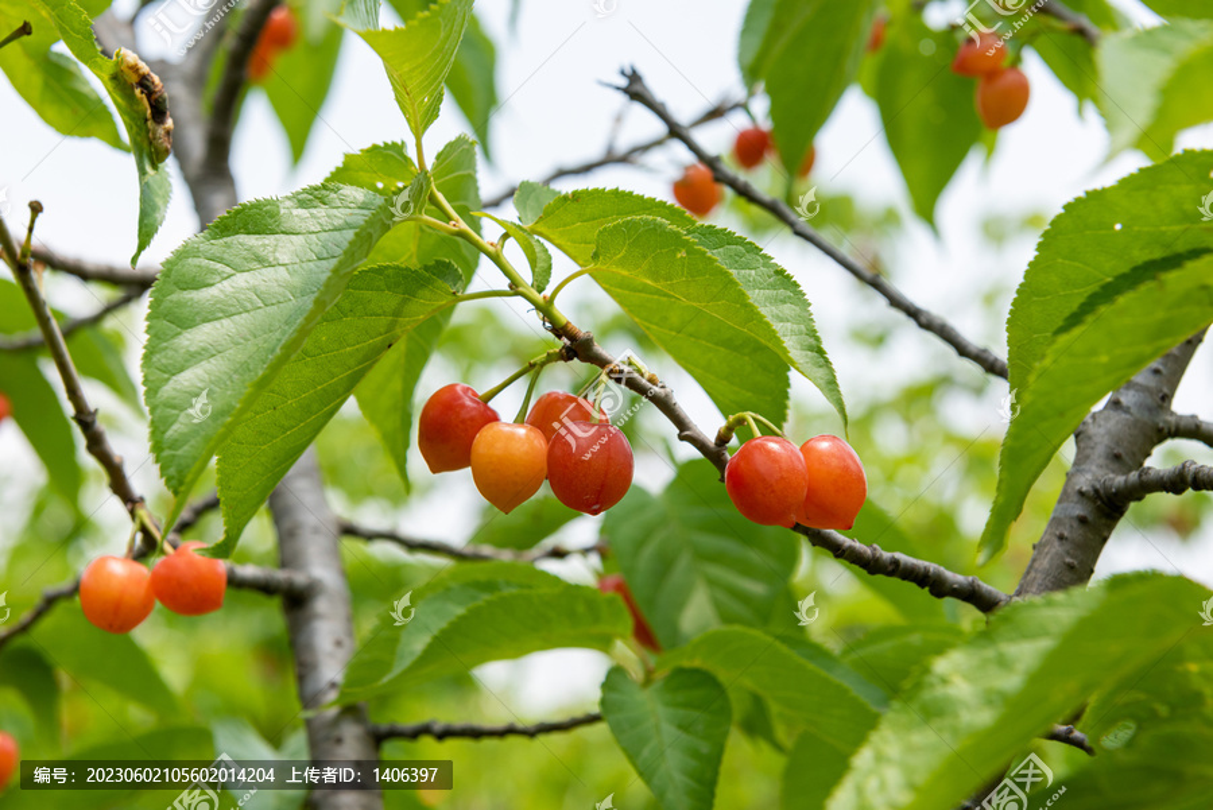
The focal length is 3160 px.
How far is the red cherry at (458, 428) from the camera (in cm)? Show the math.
Edge pixels: (478, 393), (429, 469)
Real size: about 2.1 cm
Apparent size = sqrt((478 - 429)^2 + (469 - 393)^2) = 90 px
Distance from the camera = focal length * real size / apparent size = 3160 * 2.1 / 90 = 73.7 cm
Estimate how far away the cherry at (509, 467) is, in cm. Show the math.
Edge pixels: (507, 422), (507, 513)
Real size: about 2.1 cm
Apparent size = 513 - 422 = 91 px
Distance from the camera = focal length * real size / apparent size = 3160 * 2.1 / 91 = 72.9 cm
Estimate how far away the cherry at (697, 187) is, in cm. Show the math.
Edge pixels: (684, 168), (719, 203)
Real size: about 2.0 cm
Apparent size = sqrt((719 - 684)^2 + (203 - 168)^2) = 49 px
Distance from the camera = focal length * real size / apparent size = 3160 * 2.0 / 49 = 129.0 cm
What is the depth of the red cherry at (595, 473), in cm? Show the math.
Edge pixels: (588, 421), (588, 514)
Real size: about 2.1 cm
Apparent size = 514 - 421 = 93 px
Distance from the camera = focal length * real size / apparent size = 3160 * 2.1 / 93 = 71.4 cm
